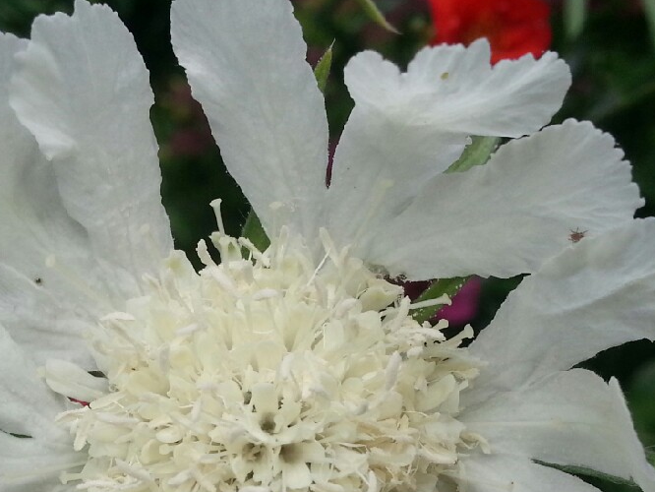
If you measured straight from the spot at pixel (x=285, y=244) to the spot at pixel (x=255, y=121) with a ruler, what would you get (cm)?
1cm
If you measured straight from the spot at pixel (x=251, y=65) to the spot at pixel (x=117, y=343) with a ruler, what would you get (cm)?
2cm
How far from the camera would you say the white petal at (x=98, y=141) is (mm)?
124mm
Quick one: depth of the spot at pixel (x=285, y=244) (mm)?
125mm
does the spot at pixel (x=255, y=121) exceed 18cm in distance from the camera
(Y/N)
N
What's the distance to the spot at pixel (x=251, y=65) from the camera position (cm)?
12cm
